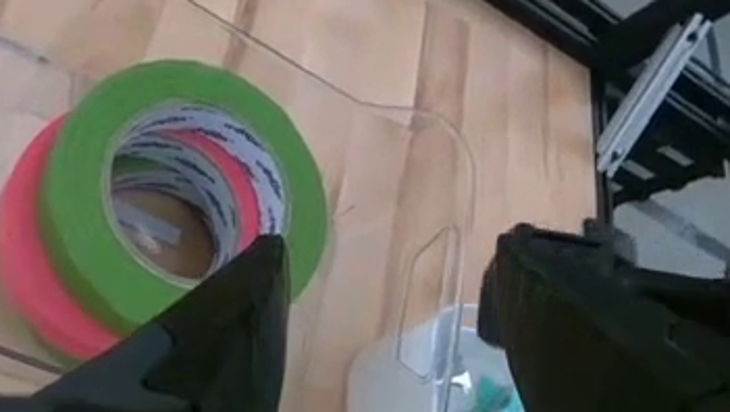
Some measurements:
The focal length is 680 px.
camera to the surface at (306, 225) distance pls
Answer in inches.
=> 11.9 in
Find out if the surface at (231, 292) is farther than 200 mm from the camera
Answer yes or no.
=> No
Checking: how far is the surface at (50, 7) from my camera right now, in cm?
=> 34.7 cm
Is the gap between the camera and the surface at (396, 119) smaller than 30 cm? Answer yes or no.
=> No
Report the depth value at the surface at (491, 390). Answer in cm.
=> 40.6 cm
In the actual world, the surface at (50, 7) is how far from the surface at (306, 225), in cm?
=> 18.9 cm
